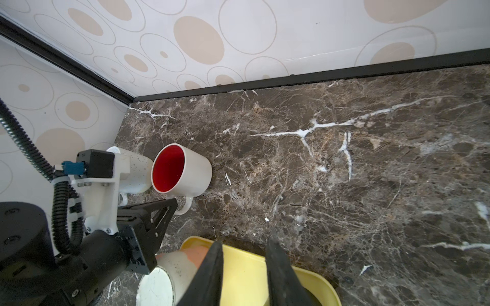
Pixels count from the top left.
For the fingertips to be even with the mug seen at x=191, y=180, the arm must advance 18.6 cm.
Measured left/right from the fingertips, the mug seen at x=191, y=180 sits 9.0 cm left.
